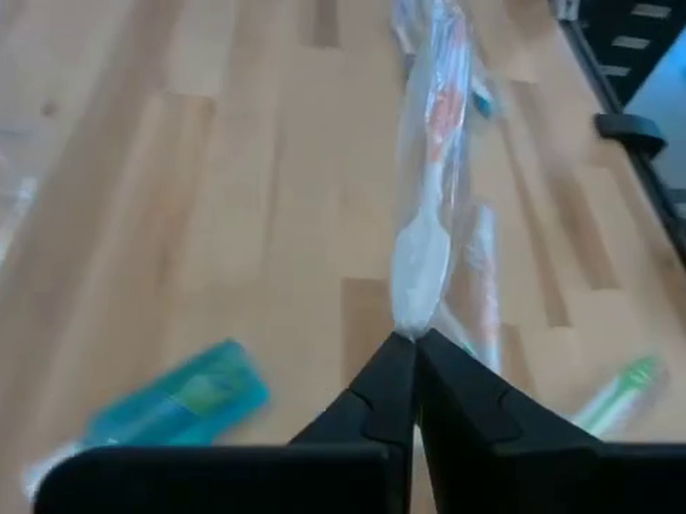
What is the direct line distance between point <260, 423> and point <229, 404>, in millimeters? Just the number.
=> 21
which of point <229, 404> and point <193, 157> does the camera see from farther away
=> point <193, 157>
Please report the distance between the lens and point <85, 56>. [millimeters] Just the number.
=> 347
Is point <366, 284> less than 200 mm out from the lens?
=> No.
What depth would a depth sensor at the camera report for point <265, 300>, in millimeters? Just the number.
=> 249
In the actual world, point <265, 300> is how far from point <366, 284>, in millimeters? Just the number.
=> 56
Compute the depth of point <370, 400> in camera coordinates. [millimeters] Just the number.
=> 69
